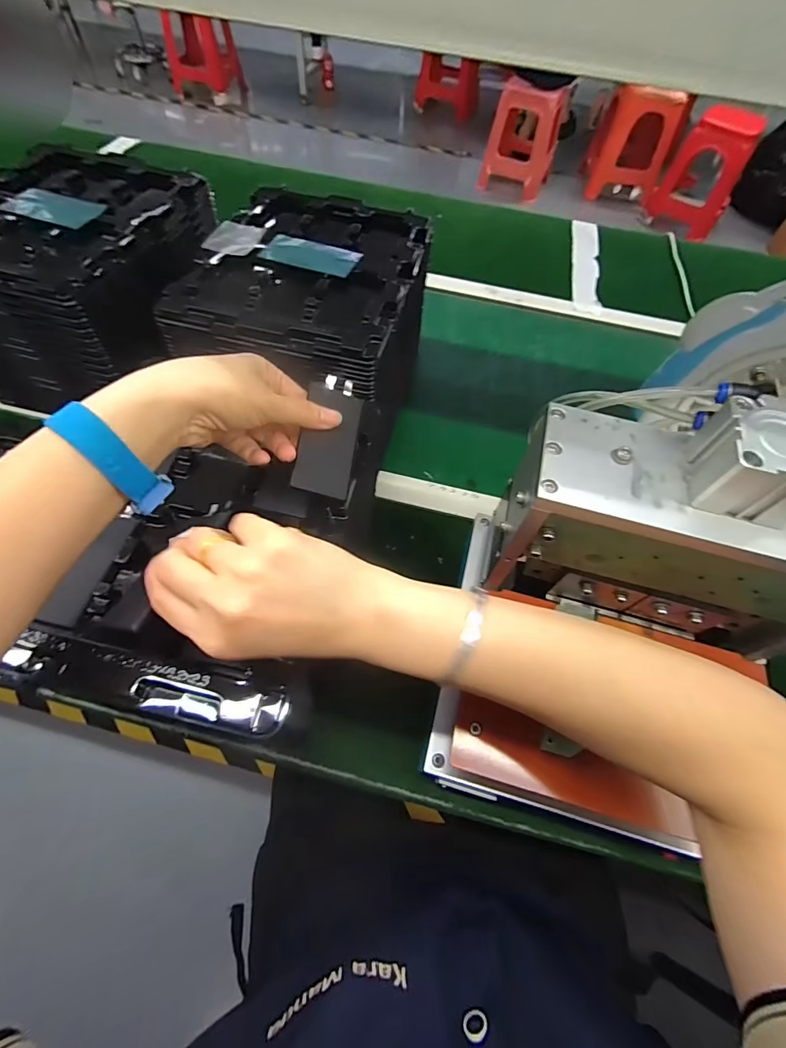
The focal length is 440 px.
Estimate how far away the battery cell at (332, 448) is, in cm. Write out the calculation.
Edge pixels: (336, 376), (313, 494)
Actual size ≈ 9.0 cm
Apparent size = sqrt((336 - 313)^2 + (494 - 376)^2) = 120 px
Depth = focal length * actual size / apparent size = 440 * 9.0 / 120 = 33.0 cm
